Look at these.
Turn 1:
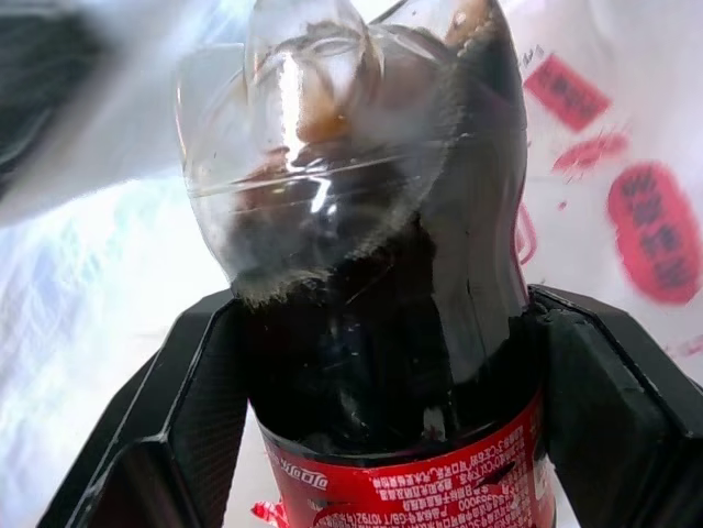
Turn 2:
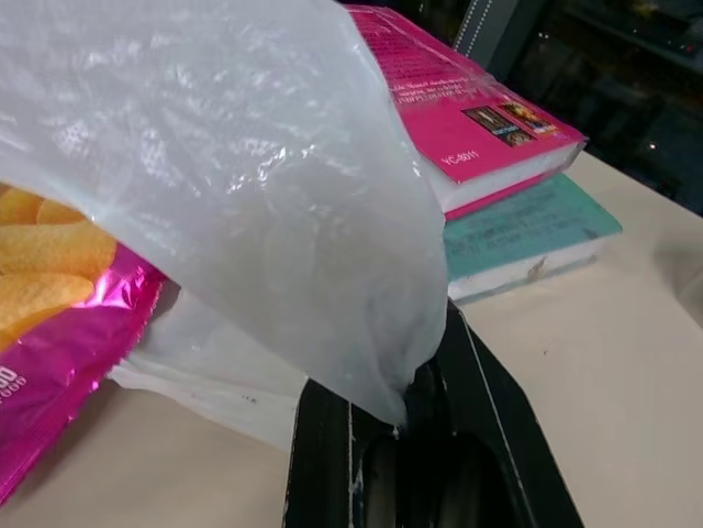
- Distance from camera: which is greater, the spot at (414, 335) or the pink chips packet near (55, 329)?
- The pink chips packet near (55, 329).
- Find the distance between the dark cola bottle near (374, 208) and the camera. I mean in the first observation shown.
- Approx. 6.4 cm.
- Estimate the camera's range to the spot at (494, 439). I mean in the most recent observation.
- Approx. 5.8 cm.
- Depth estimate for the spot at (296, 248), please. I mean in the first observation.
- Approx. 6.8 cm.
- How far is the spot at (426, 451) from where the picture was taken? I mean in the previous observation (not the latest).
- Approx. 6.6 cm.
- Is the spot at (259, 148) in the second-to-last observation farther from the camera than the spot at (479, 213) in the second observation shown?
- No.
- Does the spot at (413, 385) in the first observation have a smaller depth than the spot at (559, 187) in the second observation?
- Yes.
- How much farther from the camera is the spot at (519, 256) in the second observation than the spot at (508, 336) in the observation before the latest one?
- 17.4 cm.
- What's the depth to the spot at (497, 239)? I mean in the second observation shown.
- Approx. 25.3 cm.
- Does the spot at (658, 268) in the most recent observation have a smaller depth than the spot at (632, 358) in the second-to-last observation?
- No.
